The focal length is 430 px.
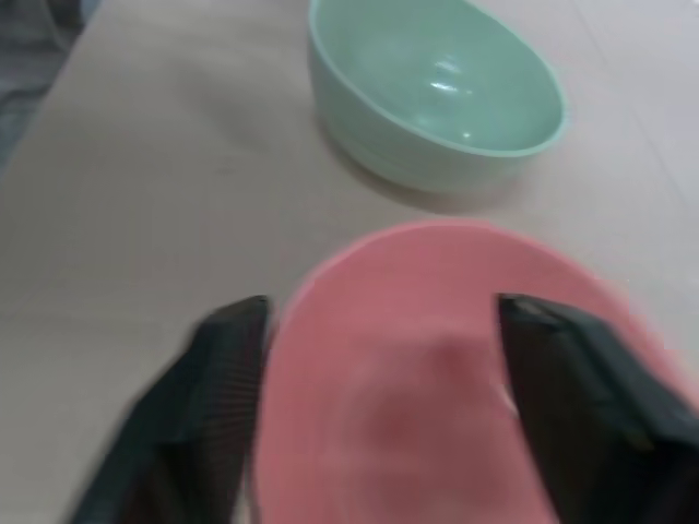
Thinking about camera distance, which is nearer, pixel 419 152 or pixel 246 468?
pixel 246 468

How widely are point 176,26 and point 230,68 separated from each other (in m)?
0.044

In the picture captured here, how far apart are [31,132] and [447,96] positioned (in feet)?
0.710

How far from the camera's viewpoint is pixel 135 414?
0.063 m

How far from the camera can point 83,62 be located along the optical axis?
0.708 feet

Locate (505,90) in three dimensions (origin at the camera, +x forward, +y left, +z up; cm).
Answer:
(24.0, -9.0, 9.6)

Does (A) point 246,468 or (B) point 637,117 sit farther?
(B) point 637,117

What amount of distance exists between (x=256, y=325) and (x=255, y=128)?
0.154 metres

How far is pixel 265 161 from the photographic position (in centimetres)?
20.9

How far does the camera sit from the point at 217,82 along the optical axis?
22.8 centimetres

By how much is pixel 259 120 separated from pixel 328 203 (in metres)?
0.060

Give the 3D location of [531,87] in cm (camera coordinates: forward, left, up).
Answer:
(22.9, -10.0, 9.3)

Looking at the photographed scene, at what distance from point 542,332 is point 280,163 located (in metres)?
0.160

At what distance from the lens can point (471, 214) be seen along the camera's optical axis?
0.747 feet

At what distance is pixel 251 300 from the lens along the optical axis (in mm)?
97

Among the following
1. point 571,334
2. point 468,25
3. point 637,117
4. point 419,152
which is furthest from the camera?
point 637,117

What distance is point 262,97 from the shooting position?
0.231 metres

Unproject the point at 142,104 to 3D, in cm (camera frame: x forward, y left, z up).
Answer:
(21.0, 9.9, 7.8)

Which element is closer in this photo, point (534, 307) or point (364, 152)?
point (534, 307)

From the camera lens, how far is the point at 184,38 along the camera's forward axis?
24.0 cm

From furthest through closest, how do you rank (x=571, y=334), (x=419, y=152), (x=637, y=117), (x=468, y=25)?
1. (x=637, y=117)
2. (x=468, y=25)
3. (x=419, y=152)
4. (x=571, y=334)

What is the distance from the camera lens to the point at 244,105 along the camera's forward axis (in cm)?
22.5

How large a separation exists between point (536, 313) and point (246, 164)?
158 millimetres
